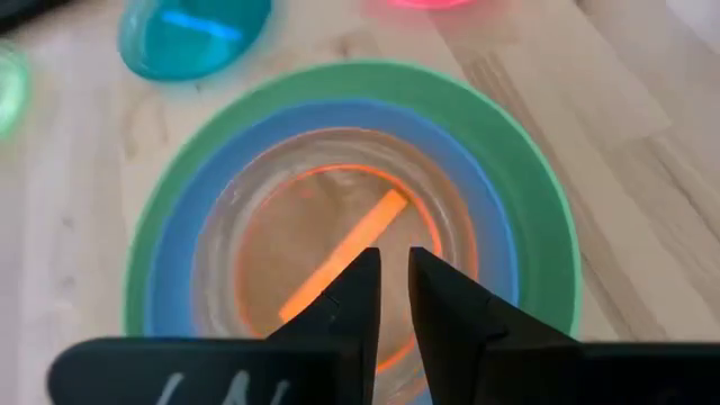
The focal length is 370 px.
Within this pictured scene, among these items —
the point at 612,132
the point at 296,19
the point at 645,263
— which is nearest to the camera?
the point at 645,263

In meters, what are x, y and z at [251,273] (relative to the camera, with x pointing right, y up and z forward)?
(-0.064, -0.039, 0.210)

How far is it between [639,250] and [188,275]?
0.245 m

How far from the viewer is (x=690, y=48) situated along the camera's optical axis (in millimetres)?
218

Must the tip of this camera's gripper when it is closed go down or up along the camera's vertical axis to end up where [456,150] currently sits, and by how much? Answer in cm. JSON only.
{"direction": "up", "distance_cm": 4.7}

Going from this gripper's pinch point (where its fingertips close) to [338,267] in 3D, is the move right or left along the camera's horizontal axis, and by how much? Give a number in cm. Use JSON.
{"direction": "left", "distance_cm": 2.4}

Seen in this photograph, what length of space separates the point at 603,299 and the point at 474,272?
0.075 metres

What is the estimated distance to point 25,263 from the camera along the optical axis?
276 millimetres

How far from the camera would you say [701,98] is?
0.208 meters

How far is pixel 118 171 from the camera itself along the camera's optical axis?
28.5cm

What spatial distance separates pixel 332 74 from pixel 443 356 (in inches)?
6.75

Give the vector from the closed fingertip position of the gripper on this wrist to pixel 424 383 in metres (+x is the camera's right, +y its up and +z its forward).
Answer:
(0.018, -0.060, 0.054)

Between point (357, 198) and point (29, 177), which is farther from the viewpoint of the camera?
point (29, 177)

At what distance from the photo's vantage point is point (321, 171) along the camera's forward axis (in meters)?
0.218

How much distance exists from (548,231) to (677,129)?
0.376ft

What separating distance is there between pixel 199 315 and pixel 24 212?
21.6 cm

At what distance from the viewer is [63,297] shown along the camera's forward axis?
10.19 inches

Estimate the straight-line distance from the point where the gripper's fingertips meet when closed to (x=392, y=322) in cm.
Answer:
8.6

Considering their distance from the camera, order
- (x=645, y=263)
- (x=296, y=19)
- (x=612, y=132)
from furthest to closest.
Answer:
(x=296, y=19), (x=612, y=132), (x=645, y=263)

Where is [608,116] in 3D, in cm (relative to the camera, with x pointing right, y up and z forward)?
(14.7, 5.4, 21.6)

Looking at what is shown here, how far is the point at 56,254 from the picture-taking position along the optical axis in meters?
0.273

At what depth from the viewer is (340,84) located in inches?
8.12

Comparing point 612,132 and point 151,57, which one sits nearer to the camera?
point 612,132

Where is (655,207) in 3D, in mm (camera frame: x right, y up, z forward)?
(158, -1, 195)

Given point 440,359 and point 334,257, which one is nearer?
point 440,359

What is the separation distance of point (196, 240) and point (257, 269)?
39 millimetres

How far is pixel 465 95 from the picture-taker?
0.619ft
